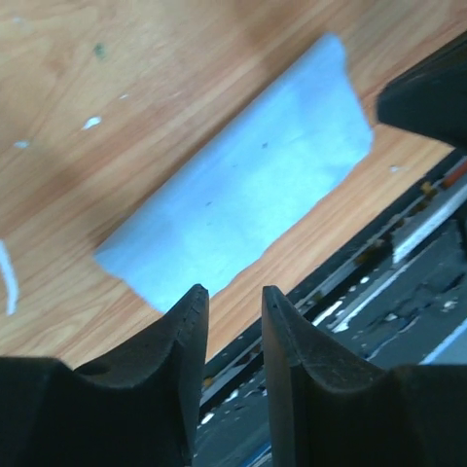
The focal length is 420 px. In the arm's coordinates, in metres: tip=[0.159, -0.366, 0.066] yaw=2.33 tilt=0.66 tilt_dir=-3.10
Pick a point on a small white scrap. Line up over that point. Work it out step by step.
Small white scrap: at (0, 252)
Spot straight below the gripper: (182, 236)
Gap right in the picture ≈ -0.075 m
Gap up in the picture ≈ 0.005 m, ignoring height (the point only appears below the landing spot because of the viewpoint)
Picture right, in the arm's axes = (cos(yaw), sin(yaw)) = (cos(2.33), sin(2.33)) = (-0.688, 0.725)
Picture up, in the arm's axes = (-sin(yaw), cos(yaw)) = (-0.725, -0.688)
Move = gap right × picture right + gap up × picture up = -0.075 × (-0.688, 0.725) + 0.005 × (-0.725, -0.688) = (0.048, -0.058) m
New position = tip + move = (0.159, -0.366) + (0.048, -0.058) = (0.207, -0.424) m
Length of the move = √(0.048² + (-0.058)²) = 0.075 m
Lined up before the move (within 0.02 m)? 0.075 ≥ 0.02, so no
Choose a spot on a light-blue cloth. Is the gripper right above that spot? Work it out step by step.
Light-blue cloth: at (287, 150)
Spot straight below the gripper: (182, 236)
Gap right in the picture ≈ 0.053 m
Gap up in the picture ≈ 0.037 m
Picture right, in the arm's axes = (cos(yaw), sin(yaw)) = (cos(2.33), sin(2.33)) = (-0.688, 0.725)
Picture up, in the arm's axes = (-sin(yaw), cos(yaw)) = (-0.725, -0.688)
Move = gap right × picture right + gap up × picture up = 0.053 × (-0.688, 0.725) + 0.037 × (-0.725, -0.688) = (-0.063, 0.013) m
New position = tip + move = (0.159, -0.366) + (-0.063, 0.013) = (0.096, -0.353) m
Length of the move = √((-0.063)² + 0.013²) = 0.064 m
Lined up (within 0.02 m)? 0.064 ≥ 0.02, so no
